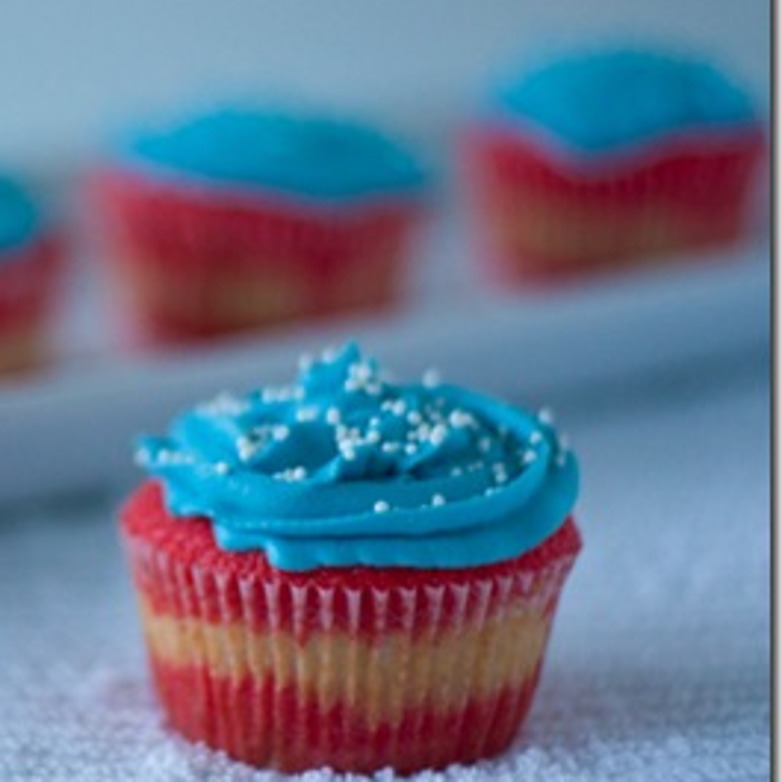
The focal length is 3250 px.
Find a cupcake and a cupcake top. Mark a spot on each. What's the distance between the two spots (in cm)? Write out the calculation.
Cupcake: pixel (352, 571), depth ≈ 35.3 cm
Cupcake top: pixel (367, 470), depth ≈ 35.7 cm
Gap across the image ≈ 1.1 cm
Depth gap = 35.7 - 35.3 = 0.4 cm
Distance = √(gap across the image² + depth gap²) = √(1.1² + 0.4²) = 1.2 cm
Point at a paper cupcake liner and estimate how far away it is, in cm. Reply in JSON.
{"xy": [343, 653], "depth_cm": 35.5}
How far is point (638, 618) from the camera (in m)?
0.402
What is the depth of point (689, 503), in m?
0.444
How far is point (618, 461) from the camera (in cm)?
46.2
